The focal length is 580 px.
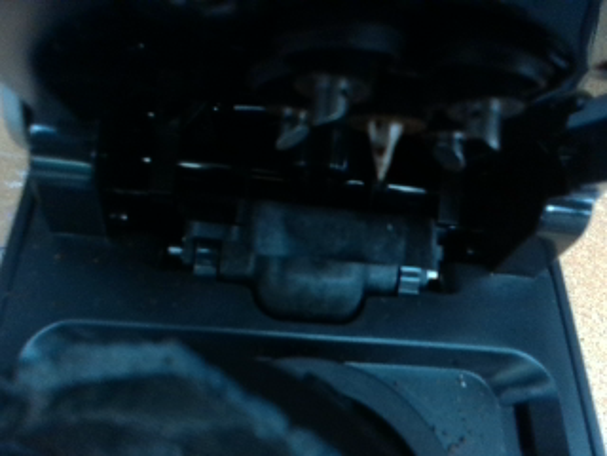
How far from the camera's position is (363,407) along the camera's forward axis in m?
0.110

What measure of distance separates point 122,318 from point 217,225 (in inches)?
0.97

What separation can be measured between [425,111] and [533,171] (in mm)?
54

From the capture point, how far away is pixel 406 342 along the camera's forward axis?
0.118 metres

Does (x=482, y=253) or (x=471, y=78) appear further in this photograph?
(x=482, y=253)

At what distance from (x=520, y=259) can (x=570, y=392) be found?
28 mm

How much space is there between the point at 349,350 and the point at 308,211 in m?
0.038

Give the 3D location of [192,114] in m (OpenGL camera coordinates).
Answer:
(-0.026, 0.024, -0.127)

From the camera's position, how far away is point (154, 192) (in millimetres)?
124

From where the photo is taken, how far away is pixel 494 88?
0.065 m

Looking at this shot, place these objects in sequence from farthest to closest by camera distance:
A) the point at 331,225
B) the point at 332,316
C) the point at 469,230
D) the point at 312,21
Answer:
the point at 469,230 > the point at 332,316 > the point at 331,225 > the point at 312,21

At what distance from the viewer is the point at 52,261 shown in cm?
11.2

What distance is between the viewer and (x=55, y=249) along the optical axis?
113 mm

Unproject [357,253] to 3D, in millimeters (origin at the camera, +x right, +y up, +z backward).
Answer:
(7, -4, -92)

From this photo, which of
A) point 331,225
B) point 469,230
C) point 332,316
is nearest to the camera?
point 331,225

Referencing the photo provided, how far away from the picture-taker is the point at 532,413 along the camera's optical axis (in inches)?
4.76

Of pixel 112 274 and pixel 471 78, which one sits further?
pixel 112 274

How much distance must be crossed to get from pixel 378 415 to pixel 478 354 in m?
0.027

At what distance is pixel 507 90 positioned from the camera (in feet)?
0.213

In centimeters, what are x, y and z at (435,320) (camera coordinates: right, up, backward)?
(2.6, -1.9, -12.2)

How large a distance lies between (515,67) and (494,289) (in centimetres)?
7.3

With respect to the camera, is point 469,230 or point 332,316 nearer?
point 332,316

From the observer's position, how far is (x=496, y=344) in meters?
0.121
